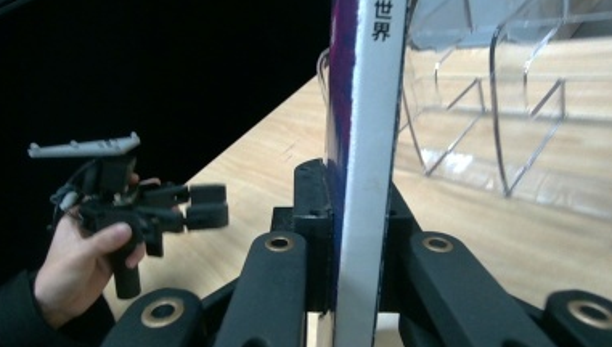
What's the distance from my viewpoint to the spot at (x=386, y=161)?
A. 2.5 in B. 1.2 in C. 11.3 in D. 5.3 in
A
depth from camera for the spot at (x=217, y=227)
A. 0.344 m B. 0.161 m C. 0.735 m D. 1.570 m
A
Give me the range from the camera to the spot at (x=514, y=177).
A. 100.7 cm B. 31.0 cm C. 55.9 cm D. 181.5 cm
B
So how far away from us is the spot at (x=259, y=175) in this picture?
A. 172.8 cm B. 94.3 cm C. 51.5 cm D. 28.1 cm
C
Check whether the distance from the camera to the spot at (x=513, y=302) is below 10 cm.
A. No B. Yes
B
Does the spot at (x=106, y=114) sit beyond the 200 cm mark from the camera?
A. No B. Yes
A
